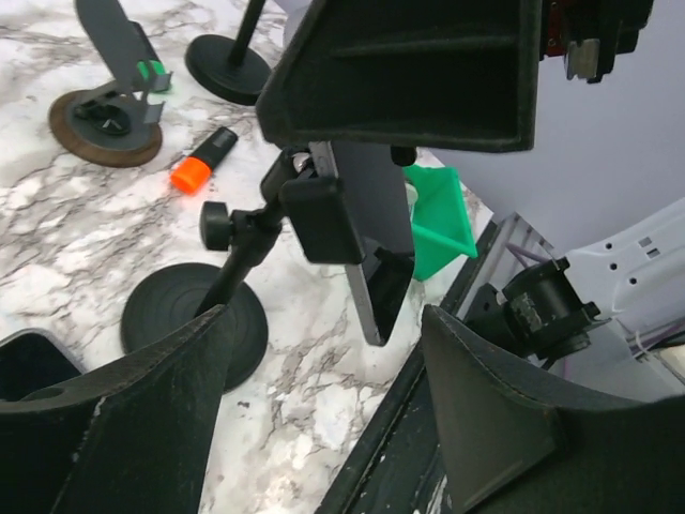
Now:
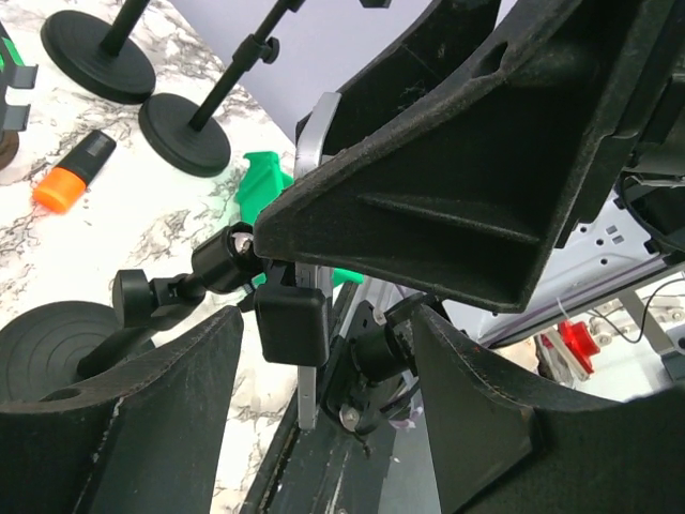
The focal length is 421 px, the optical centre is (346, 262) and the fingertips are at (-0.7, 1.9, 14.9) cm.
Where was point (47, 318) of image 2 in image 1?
[174, 274]
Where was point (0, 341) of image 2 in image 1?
[139, 289]
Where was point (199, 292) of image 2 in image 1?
[274, 222]
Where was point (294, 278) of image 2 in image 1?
[316, 169]
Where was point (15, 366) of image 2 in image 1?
[147, 308]
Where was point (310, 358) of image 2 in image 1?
[348, 253]
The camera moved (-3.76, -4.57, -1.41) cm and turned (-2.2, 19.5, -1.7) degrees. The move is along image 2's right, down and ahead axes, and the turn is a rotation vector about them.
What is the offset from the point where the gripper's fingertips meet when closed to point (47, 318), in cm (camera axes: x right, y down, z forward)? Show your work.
In image 1: (174, 274)
Lens distortion: small
Without the rotation = (174, 274) rotated by (2.2, -19.5, 1.7) degrees = (-29, 250)
Shift in x = -29 - 47 = -76 px
Pixels from centre = -29 - 346 = -375 px
Depth = (focal length * move right - pixels from centre * move ahead) / shift = (421 * (-3.76) - (-375) * (-1.41)) / (-76) = (-1582.96 - 528.75) / (-76) = -2111.71 / (-76) = 27.8 cm
Right of the camera ≈ -20.0 cm
Down from the camera ≈ 3.8 cm
Offset = (right, down, depth) - fingertips = (-20.0, 3.8, 27.8) - (-0.7, 1.9, 14.9) = (-19.3, 1.9, 12.9) cm
Between the fingers? no
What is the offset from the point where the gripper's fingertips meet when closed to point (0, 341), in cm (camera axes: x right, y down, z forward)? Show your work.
In image 1: (139, 289)
Lens distortion: small
Without the rotation = (139, 289) rotated by (2.2, -19.5, 1.7) degrees = (-85, 268)
Shift in x = -85 - 0 = -85 px
Pixels from centre = -85 - 346 = -431 px
Depth = (focal length * move right - pixels from centre * move ahead) / shift = (421 * (-3.76) - (-431) * (-1.41)) / (-85) = (-1582.96 - 607.71) / (-85) = -2190.67 / (-85) = 25.8 cm
Right of the camera ≈ -21.5 cm
Down from the camera ≈ 4.9 cm
Offset = (right, down, depth) - fingertips = (-21.5, 4.9, 25.8) - (-0.7, 1.9, 14.9) = (-20.8, 3.0, 10.9) cm
Between the fingers? no
